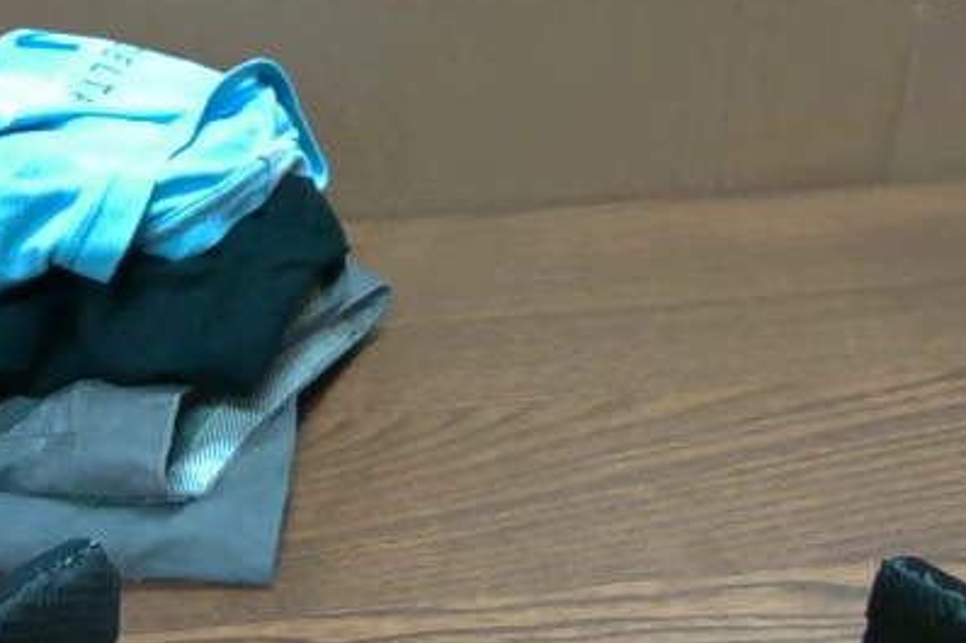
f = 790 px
<question>how far the light blue shirt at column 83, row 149 from gripper fingers</question>
<answer>329 millimetres</answer>
<question>gripper pushed 500 millimetres where it points... still short of the black fabric at column 180, row 326?</question>
<answer>No</answer>
<question>Looking at the image, is the black fabric at column 180, row 326 situated on the gripper's left or right?</question>
<answer>Left</answer>
